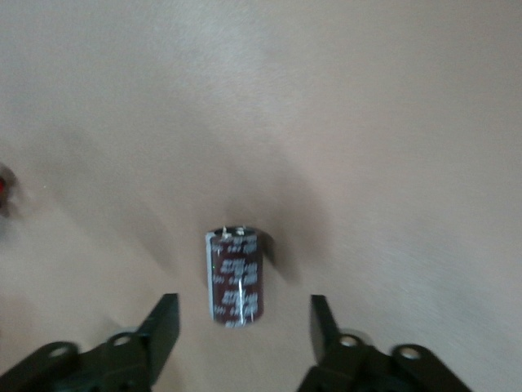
Pixel [37, 269] and pixel [229, 269] differ in depth, and the closer of them is pixel [229, 269].
In this image, the depth of the dark brown capacitor at [237, 278] is roughly 6.0 in.
The distance from the camera to pixel [504, 16] is 5.9 in.
Pixel [31, 94] is more remote from the camera than pixel [237, 260] by 1.2 in.
Pixel [298, 105] sits 6.6 in from the camera.
Pixel [351, 242] is at a depth of 6.8 in.
